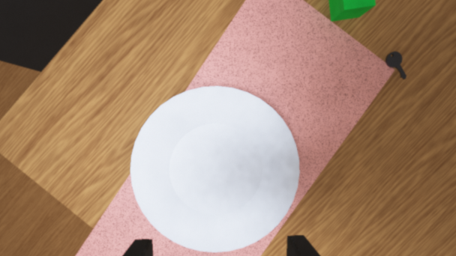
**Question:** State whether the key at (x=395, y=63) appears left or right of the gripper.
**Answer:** right

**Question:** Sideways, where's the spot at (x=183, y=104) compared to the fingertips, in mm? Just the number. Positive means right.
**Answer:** -46

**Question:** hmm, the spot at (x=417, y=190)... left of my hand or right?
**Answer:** right

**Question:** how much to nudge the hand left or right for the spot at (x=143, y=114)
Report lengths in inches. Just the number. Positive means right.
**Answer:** -4.0

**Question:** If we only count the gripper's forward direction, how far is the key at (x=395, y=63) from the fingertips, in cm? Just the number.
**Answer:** 19.7

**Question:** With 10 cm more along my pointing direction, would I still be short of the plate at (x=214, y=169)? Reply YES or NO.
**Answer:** YES

